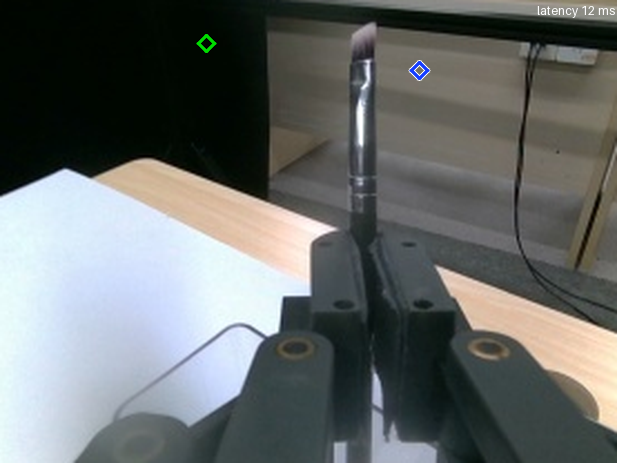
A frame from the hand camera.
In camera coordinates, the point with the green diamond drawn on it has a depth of 117 centimeters.
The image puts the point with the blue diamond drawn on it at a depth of 137 centimeters.
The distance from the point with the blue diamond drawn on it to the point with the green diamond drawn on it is 60 centimeters.
